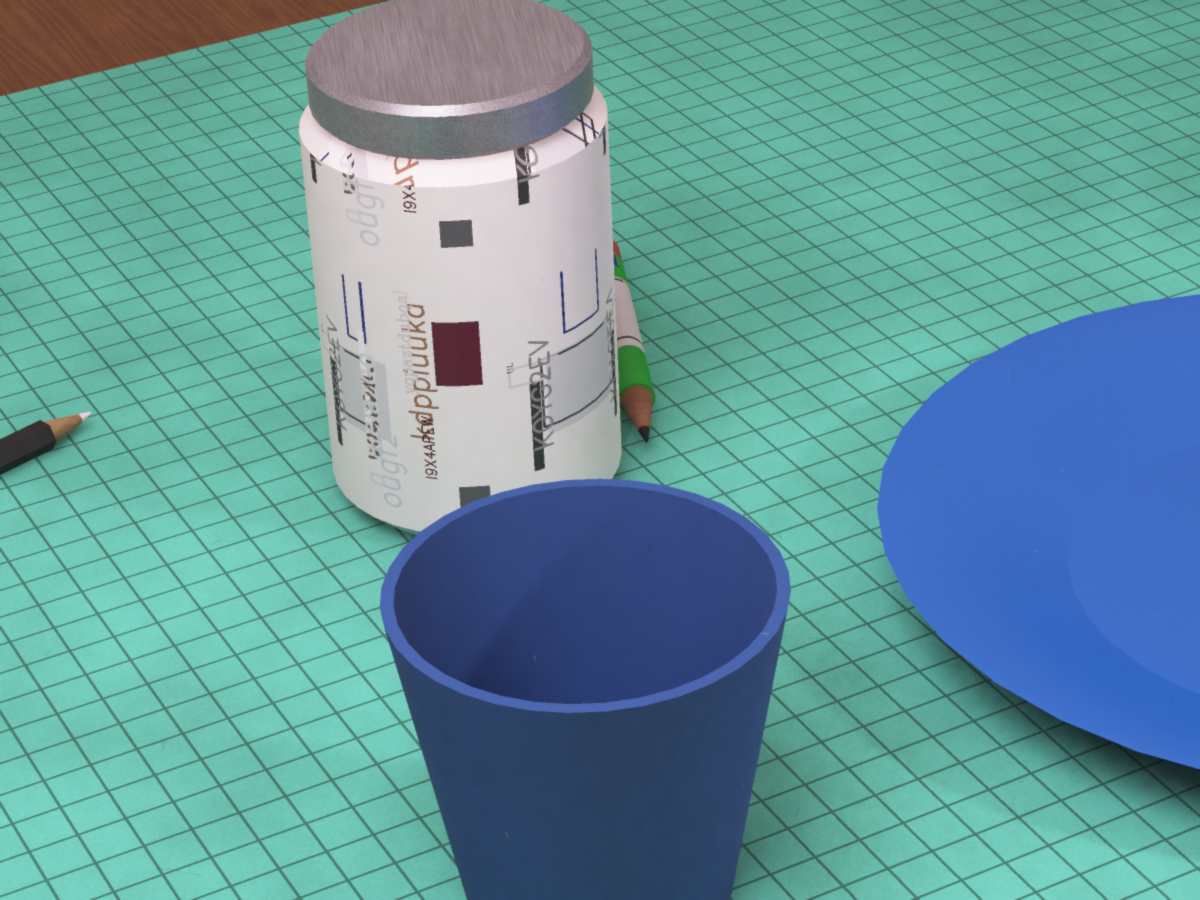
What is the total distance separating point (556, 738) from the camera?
0.633 meters

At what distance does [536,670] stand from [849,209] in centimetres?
31.5

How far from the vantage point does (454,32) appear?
0.797 metres

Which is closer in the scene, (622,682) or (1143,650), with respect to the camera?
(622,682)

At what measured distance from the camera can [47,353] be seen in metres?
0.926

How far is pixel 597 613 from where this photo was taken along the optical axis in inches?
28.05

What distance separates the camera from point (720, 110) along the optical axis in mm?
1052

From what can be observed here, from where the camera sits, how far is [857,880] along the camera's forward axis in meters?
0.703

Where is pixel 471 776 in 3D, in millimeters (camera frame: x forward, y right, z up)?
(652, -28, -70)

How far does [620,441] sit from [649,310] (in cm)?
9.4

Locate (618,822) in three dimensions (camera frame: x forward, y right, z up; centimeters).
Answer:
(65.0, 0.4, -8.0)

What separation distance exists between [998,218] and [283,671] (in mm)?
315

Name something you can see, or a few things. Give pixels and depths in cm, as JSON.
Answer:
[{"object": "cup", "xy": [585, 635], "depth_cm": 71.5}]

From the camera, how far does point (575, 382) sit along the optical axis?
2.660 feet

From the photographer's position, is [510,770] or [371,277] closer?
[510,770]

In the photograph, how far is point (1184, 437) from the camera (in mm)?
850

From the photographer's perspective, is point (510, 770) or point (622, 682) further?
point (622, 682)

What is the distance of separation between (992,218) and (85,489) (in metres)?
0.308
